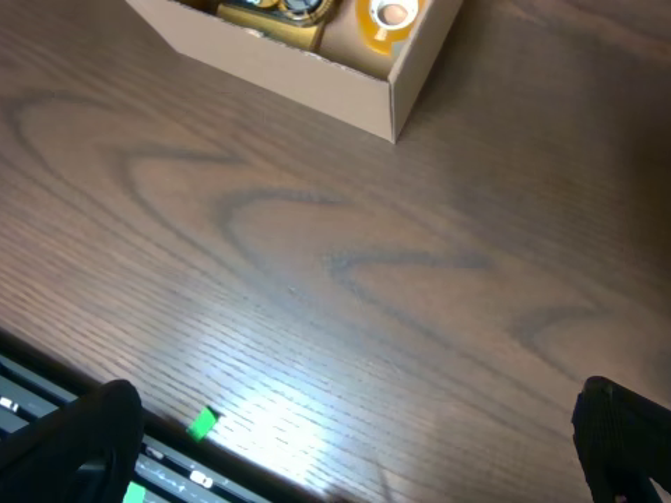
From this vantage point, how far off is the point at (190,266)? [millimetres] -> 346 mm
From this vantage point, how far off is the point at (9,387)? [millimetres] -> 337 mm
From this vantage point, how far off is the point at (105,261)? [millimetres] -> 357 mm
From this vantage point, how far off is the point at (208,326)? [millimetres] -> 340 mm
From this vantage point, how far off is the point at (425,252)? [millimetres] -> 322 mm
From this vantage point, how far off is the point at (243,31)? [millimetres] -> 250 mm
